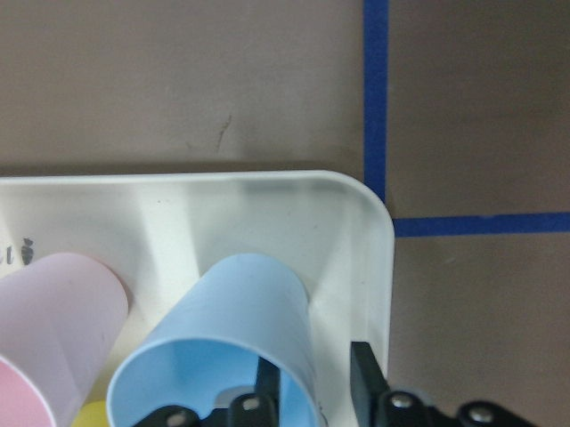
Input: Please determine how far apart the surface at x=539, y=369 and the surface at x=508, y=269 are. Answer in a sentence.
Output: The distance is about 6.7 centimeters.
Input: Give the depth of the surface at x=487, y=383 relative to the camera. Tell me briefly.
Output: About 23.2 centimeters from the camera.
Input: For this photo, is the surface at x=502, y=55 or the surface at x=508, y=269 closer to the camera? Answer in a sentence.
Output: The surface at x=502, y=55 is closer.
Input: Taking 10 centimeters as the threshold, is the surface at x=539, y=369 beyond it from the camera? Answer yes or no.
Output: Yes.
